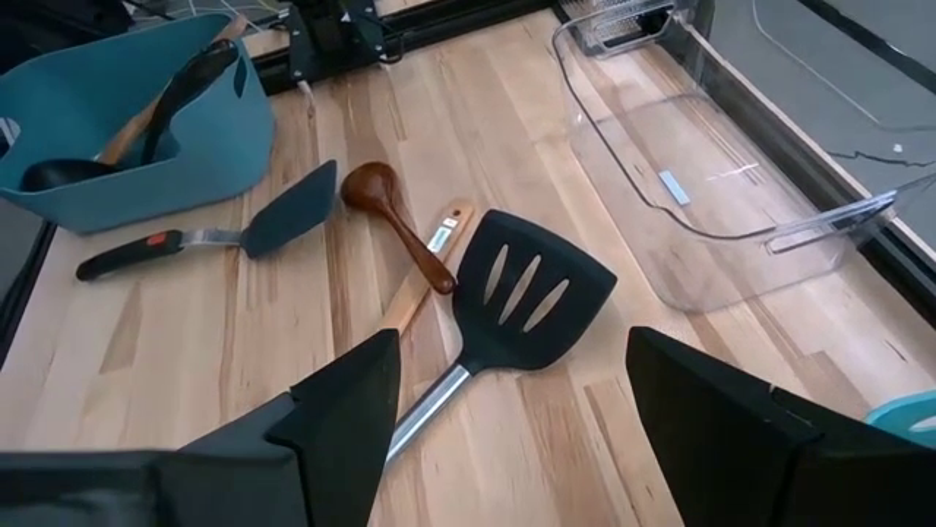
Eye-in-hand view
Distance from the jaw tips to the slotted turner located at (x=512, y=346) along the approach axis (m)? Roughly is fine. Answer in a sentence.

For the fingertips to be even with the slotted turner located at (x=512, y=346), the arm must advance 0.21 m.

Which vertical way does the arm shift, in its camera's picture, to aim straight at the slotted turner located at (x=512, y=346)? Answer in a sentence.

From the wrist cam's viewpoint, getting the tool on the slotted turner located at (x=512, y=346) means going down.

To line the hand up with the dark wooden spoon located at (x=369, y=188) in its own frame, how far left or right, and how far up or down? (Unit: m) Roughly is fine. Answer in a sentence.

Aligning the claw with the dark wooden spoon located at (x=369, y=188) in gripper coordinates takes 0.12 m to the left and 0.04 m down.

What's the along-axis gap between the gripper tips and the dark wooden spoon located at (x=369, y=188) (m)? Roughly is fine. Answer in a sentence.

The remaining forward travel before the fingers are even with the dark wooden spoon located at (x=369, y=188) is 0.37 m.

